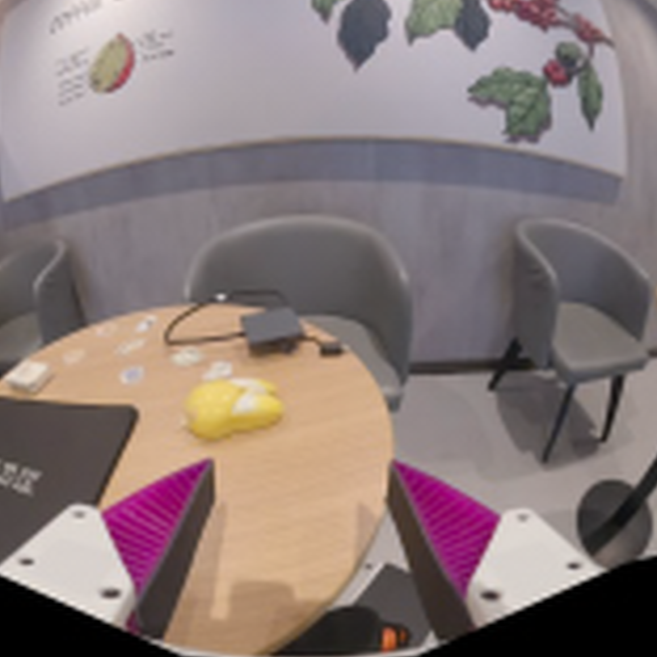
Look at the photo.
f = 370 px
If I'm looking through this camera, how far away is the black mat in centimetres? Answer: Close to 25.7 centimeters.
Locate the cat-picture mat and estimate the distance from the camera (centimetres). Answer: I can't find the cat-picture mat in this picture.
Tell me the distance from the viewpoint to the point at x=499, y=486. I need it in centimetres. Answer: 112.8 centimeters, roughly.
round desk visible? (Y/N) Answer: Y
